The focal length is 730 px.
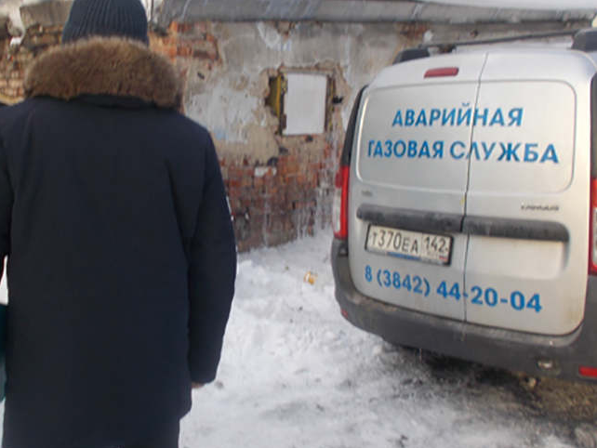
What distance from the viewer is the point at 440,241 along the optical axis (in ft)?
11.4

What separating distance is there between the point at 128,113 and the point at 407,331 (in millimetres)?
2271

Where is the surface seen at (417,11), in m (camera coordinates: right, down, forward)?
(1.08, -1.97, 6.89)

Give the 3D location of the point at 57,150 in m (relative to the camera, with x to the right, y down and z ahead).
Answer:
(-0.54, -0.17, 1.58)

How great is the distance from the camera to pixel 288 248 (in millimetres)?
6379

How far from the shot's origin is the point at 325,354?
14.4 feet

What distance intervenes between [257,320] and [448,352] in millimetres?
1580

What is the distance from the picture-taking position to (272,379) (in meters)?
4.05

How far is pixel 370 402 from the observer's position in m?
3.81

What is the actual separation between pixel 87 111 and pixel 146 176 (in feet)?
0.66

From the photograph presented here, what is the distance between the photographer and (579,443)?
3.47 meters

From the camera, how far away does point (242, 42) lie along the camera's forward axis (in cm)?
575

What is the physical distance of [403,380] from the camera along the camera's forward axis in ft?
13.4

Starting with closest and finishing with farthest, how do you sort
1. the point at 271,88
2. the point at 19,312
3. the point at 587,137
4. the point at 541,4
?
the point at 19,312 < the point at 587,137 < the point at 271,88 < the point at 541,4

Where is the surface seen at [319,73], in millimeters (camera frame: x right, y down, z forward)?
(173, -1315, 6417)

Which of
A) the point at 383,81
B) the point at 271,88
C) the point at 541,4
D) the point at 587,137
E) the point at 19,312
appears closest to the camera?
the point at 19,312

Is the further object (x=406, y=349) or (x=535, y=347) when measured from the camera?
(x=406, y=349)

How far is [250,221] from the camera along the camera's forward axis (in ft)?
20.1

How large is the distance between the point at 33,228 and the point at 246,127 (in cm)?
442

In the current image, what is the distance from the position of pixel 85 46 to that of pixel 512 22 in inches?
289

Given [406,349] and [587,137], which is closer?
[587,137]

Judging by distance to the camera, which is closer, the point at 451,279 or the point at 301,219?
the point at 451,279

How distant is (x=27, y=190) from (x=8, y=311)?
0.30 m
